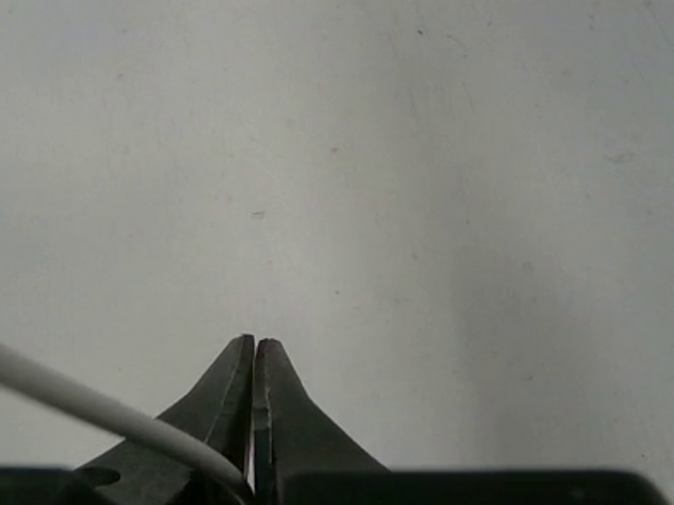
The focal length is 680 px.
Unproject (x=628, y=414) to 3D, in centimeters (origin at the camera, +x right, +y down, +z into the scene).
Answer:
(9.5, 5.3, 22.5)

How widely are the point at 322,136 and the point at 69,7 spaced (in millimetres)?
231

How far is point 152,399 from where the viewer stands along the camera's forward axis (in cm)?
29.4

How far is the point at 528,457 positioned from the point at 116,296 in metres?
0.20

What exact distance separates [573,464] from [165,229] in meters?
0.21

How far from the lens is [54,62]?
1.367ft

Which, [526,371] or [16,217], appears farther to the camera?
[16,217]

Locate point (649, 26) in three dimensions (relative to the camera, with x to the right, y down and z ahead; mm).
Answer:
(122, -89, 277)

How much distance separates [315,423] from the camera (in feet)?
0.31

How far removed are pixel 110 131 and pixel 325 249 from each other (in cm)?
16.1

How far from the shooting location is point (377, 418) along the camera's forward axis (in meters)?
0.26

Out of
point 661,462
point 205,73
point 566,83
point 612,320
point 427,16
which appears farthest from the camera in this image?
point 205,73

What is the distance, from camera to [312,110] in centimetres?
32.4

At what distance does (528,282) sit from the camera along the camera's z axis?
0.25m

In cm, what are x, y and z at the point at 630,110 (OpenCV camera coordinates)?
(11.1, -5.4, 26.6)

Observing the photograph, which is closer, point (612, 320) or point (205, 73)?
point (612, 320)

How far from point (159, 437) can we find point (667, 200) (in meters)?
0.22

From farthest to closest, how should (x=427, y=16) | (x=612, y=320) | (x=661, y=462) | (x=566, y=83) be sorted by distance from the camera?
(x=427, y=16)
(x=566, y=83)
(x=612, y=320)
(x=661, y=462)

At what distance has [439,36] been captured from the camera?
12.32 inches

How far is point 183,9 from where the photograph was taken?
389mm

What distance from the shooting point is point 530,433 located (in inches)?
9.20

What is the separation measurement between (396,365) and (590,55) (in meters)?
0.15

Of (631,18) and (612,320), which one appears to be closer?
(612,320)
